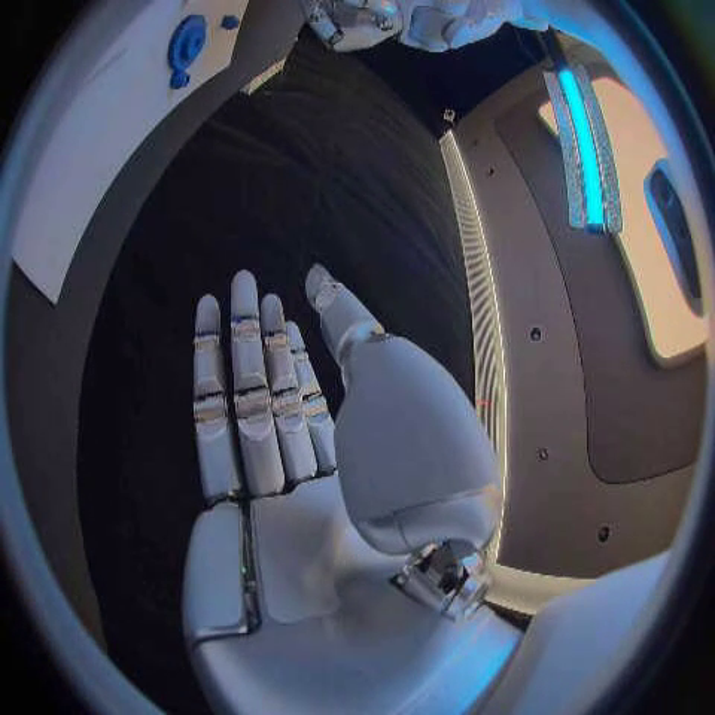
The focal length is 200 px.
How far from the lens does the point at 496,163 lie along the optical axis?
1331 millimetres

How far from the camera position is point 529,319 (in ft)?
3.498

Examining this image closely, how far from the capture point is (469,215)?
155.6 centimetres

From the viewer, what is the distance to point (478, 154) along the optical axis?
5.004 ft

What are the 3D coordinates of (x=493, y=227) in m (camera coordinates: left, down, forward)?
(-1.259, -0.923, 1.378)

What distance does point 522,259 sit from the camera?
3.731 ft

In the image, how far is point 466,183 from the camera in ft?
5.444

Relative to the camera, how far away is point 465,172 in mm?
1696

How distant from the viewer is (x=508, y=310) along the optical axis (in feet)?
3.983

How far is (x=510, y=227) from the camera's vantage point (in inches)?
48.57

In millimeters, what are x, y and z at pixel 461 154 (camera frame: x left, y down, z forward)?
(-1337, -1989, 1761)
